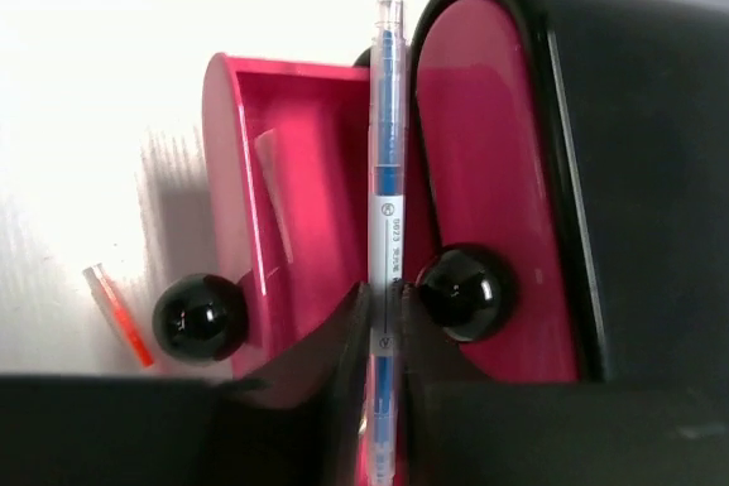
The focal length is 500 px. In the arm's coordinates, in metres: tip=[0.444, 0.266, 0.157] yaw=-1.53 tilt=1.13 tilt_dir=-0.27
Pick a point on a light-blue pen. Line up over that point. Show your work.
Light-blue pen: at (388, 49)
Going straight down, the gripper lands at: (383, 294)
Gap right in the picture ≈ -0.010 m
Gap up in the picture ≈ 0.066 m
Picture right, in the arm's axes = (cos(yaw), sin(yaw)) = (cos(-1.53), sin(-1.53)) = (0.041, -0.999)
Picture up, in the arm's axes = (-sin(yaw), cos(yaw)) = (0.999, 0.041)
Move = gap right * picture right + gap up * picture up = -0.010 * (0.041, -0.999) + 0.066 * (0.999, 0.041) = (0.066, 0.013) m
Goal = tip + move = (0.444, 0.266) + (0.066, 0.013) = (0.510, 0.279) m
Length of the move = sqrt(0.066^2 + 0.013^2) = 0.067 m
Lined up to begin with (within 0.02 m)? 0.067 >= 0.02, so no
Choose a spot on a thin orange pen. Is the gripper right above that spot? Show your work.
Thin orange pen: at (108, 298)
Going straight down, the gripper lands at: (383, 294)
Gap right in the picture ≈ -0.066 m
Gap up in the picture ≈ 0.001 m
Picture right, in the arm's axes = (cos(yaw), sin(yaw)) = (cos(-1.53), sin(-1.53)) = (0.041, -0.999)
Picture up, in the arm's axes = (-sin(yaw), cos(yaw)) = (0.999, 0.041)
Move = gap right * picture right + gap up * picture up = -0.066 * (0.041, -0.999) + 0.001 * (0.999, 0.041) = (-0.002, 0.066) m
Goal = tip + move = (0.444, 0.266) + (-0.002, 0.066) = (0.442, 0.332) m
Length of the move = sqrt((-0.002)^2 + 0.066^2) = 0.066 m
Lined up (within 0.02 m)? 0.066 >= 0.02, so no
